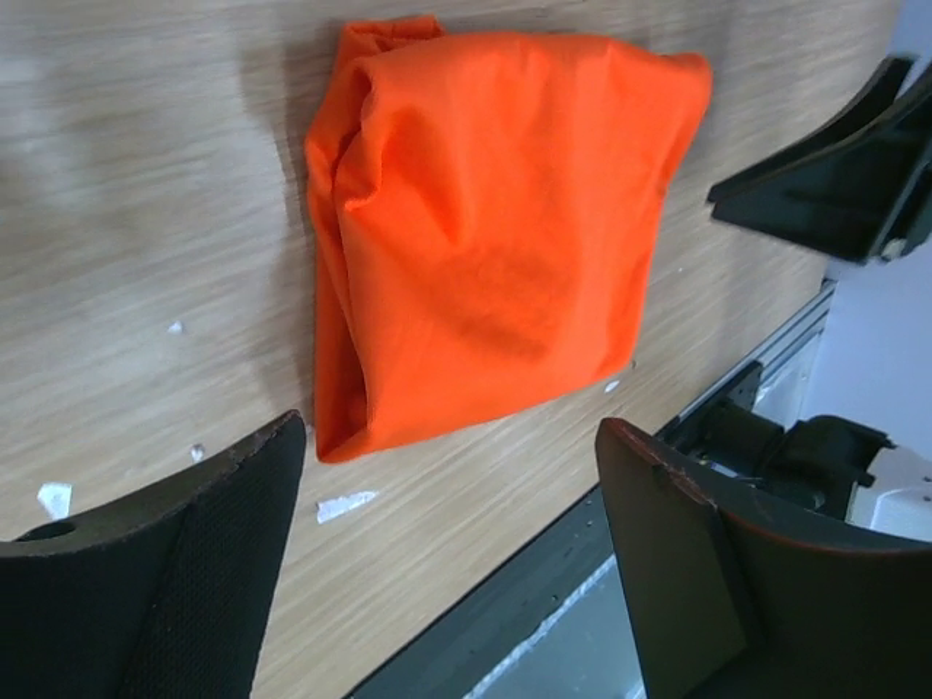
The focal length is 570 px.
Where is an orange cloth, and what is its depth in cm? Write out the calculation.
Location: (492, 168)
Opposite edges: (505, 32), (517, 409)
Span in pixels = √((517 − 505)² + (409 − 32)²) = 377 px
Physical span ≈ 16.2 cm
Distance = focal length × physical span / span in pixels = 570 × 16.2 / 377 = 24.5 cm
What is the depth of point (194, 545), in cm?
8.4
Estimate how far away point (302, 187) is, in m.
0.212
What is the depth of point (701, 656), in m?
0.087
